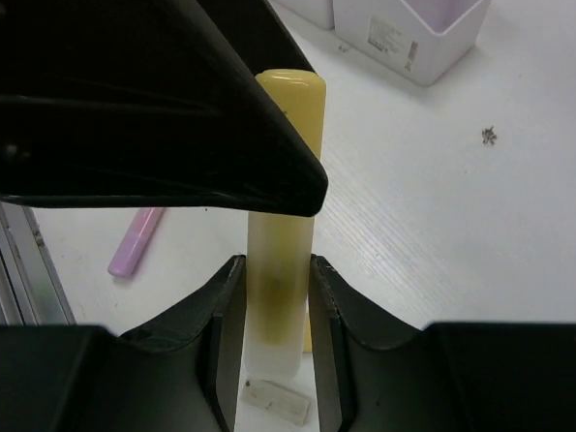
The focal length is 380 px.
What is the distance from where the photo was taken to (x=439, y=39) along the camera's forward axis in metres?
0.36

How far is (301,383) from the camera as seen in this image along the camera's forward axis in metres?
0.31

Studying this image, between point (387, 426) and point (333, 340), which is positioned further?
point (333, 340)

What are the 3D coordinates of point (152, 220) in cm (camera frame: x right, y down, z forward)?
(-13.9, 0.4, 38.7)

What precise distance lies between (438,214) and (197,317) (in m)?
0.32

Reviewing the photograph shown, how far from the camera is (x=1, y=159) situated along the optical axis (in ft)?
0.26

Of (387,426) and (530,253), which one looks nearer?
(387,426)

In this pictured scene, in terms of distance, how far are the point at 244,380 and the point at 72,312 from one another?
0.19 metres

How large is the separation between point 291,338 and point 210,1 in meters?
0.13

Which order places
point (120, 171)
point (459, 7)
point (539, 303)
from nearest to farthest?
point (120, 171) < point (539, 303) < point (459, 7)

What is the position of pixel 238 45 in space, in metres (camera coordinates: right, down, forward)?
(-0.020, -0.068, 0.150)

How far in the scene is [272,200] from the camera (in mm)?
99

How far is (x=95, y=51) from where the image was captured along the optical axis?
0.08 m

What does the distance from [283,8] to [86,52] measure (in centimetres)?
49.7

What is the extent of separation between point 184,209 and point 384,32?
0.28 meters

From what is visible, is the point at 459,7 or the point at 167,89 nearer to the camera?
the point at 167,89

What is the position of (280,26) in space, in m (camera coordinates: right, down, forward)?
(-0.003, -0.078, 0.154)

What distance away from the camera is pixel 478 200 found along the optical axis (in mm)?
357

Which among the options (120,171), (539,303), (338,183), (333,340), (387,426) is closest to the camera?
(387,426)

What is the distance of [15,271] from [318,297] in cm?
41.7

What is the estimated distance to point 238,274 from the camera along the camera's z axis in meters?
0.12

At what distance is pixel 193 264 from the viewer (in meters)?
0.37

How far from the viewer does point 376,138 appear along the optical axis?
1.316ft
